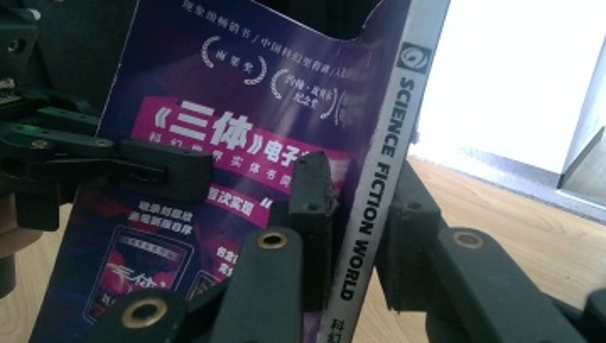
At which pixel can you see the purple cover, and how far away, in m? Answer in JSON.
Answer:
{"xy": [215, 127], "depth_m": 0.168}

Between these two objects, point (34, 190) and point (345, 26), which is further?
point (345, 26)

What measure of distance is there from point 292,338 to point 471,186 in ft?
1.596

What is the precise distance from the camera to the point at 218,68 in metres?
0.163

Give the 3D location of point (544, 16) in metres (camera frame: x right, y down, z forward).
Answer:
(0.970, -0.624, 1.408)

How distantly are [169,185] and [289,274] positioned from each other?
116 millimetres

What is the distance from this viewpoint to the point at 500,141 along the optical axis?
5.594 ft

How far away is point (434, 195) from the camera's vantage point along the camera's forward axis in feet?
1.522

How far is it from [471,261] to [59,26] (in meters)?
1.253

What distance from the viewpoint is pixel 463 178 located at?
0.497 meters

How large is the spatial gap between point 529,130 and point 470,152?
29.9 cm

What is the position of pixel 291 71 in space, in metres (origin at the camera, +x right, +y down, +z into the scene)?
(-0.005, -0.044, 0.162)

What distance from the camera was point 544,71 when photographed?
4.834 ft

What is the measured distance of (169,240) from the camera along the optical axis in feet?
0.561

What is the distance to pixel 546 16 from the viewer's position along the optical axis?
140.2cm

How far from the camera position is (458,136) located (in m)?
1.850

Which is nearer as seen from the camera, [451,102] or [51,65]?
[51,65]

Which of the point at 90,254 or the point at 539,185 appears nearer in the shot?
the point at 90,254
